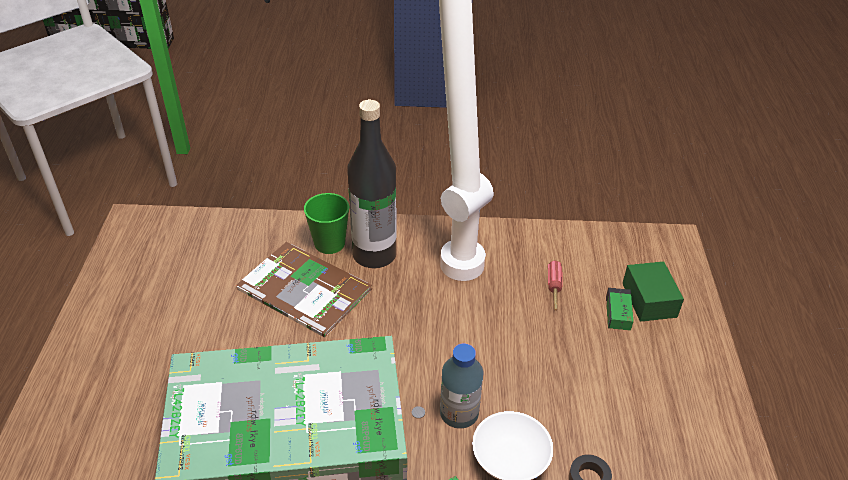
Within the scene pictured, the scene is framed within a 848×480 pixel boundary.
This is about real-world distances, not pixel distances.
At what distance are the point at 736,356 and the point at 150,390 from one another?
880 mm

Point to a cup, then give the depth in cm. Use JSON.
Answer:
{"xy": [329, 231], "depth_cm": 132.1}

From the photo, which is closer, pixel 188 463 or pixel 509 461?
pixel 188 463

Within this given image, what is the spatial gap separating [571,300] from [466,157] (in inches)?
12.18

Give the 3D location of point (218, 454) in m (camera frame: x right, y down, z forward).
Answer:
(-0.262, 0.273, 1.013)

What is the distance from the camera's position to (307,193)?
2.771 m

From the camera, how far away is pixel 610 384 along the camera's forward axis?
1.176 meters

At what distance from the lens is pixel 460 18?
1043 mm

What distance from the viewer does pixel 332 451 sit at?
101.9 cm

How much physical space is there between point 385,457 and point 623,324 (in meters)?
0.453

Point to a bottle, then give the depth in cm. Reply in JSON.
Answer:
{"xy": [461, 388], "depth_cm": 105.2}

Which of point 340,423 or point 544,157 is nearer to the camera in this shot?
point 340,423

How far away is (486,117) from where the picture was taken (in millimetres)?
3129

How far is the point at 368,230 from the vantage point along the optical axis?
4.216 feet

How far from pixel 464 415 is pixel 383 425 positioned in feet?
0.389

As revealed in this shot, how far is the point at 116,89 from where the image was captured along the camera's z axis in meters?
2.427

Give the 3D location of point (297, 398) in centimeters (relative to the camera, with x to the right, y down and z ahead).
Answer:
(-17.2, 21.5, 107.7)

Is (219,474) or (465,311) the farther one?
(465,311)

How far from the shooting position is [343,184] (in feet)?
9.221
